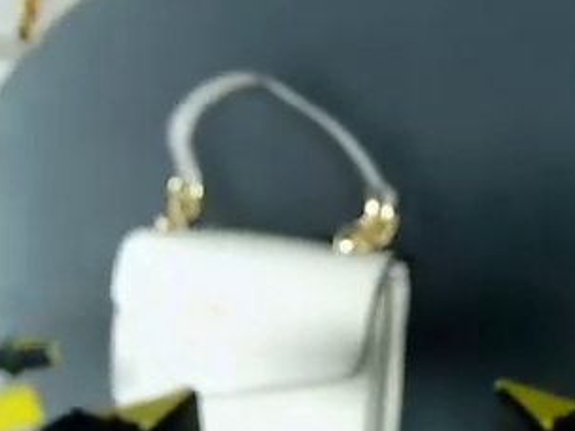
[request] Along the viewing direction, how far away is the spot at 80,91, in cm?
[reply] 42.9 centimetres
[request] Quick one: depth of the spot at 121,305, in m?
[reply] 0.267 metres
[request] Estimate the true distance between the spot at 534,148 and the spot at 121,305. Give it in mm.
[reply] 279 millimetres
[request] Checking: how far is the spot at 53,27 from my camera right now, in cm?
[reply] 51.6 centimetres
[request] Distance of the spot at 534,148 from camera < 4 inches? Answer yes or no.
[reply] no
